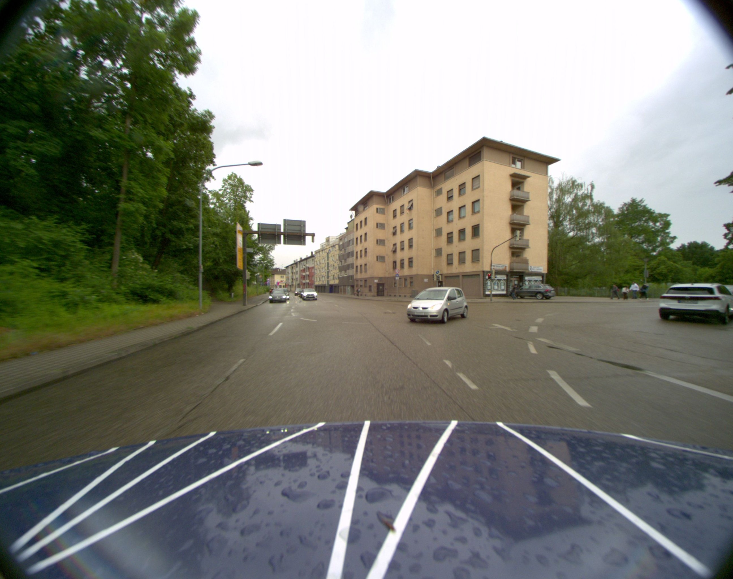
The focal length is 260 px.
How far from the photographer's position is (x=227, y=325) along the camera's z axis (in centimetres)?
1200

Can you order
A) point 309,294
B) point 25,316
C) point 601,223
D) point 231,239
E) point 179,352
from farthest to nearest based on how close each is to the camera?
point 601,223, point 231,239, point 309,294, point 25,316, point 179,352

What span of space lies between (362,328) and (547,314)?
480 inches

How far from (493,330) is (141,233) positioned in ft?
141

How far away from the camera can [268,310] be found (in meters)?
19.2

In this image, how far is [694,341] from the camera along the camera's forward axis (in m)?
8.10

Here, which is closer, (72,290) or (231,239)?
(72,290)

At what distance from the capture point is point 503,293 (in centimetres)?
3062

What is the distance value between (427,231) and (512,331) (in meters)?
29.2

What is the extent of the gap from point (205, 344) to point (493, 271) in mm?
29256

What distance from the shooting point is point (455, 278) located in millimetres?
33769

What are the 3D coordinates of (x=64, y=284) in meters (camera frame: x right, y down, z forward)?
(-13.01, -0.33, 11.05)

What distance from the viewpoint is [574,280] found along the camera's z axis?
136 feet

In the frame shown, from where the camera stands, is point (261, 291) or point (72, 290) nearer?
point (72, 290)

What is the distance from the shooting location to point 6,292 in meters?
8.86

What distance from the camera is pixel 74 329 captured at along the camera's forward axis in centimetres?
759

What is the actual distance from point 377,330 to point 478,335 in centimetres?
360

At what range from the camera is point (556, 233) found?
1495 inches

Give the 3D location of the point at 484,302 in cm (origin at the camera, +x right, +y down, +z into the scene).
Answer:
(1174, 107, 2591)

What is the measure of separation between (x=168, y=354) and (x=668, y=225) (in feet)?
385

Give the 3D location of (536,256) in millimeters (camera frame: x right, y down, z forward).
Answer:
(21168, -4488, 32290)

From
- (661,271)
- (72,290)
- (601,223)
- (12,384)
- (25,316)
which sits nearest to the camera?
(12,384)
